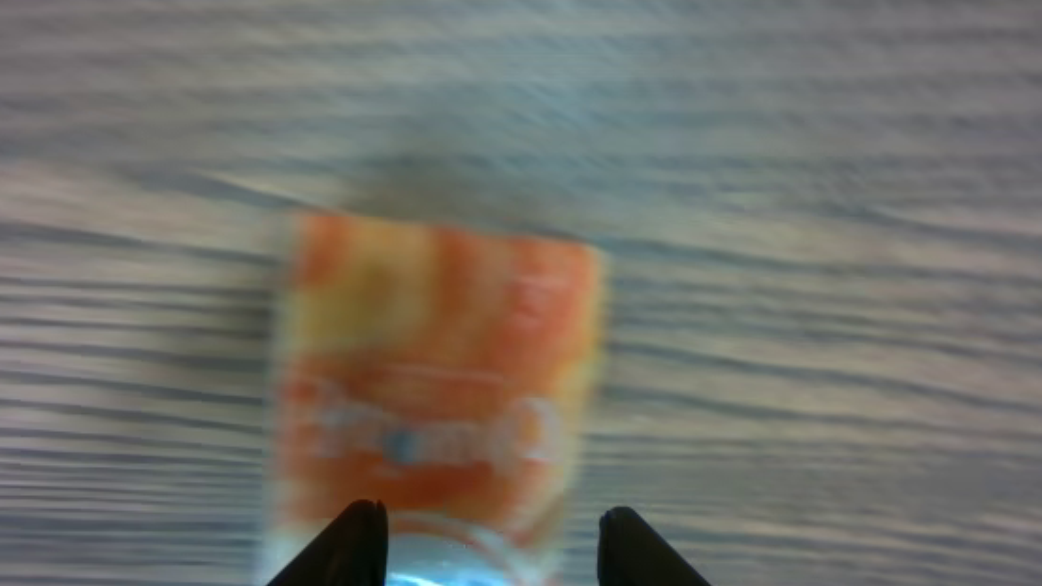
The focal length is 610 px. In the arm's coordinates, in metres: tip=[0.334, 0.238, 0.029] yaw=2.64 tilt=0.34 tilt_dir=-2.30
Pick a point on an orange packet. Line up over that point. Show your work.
Orange packet: pixel (438, 321)
Spot straight below the gripper: (488, 486)
Error right in the picture ~ -0.010 m
Error up in the picture ~ 0.030 m
Picture right, in the arm's axes = (cos(yaw), sin(yaw)) = (cos(2.64), sin(2.64)) = (-0.877, 0.481)
Picture up, in the arm's axes = (-sin(yaw), cos(yaw)) = (-0.481, -0.877)
Move = error right * picture right + error up * picture up = -0.010 * (-0.877, 0.481) + 0.030 * (-0.481, -0.877) = (-0.006, -0.031) m
New position = tip + move = (0.334, 0.238) + (-0.006, -0.031) = (0.328, 0.207) m
Length of the move = sqrt((-0.006)**2 + (-0.031)**2) = 0.032 m
Lined up before moving (within 0.02 m)? 0.032 >= 0.02, so no
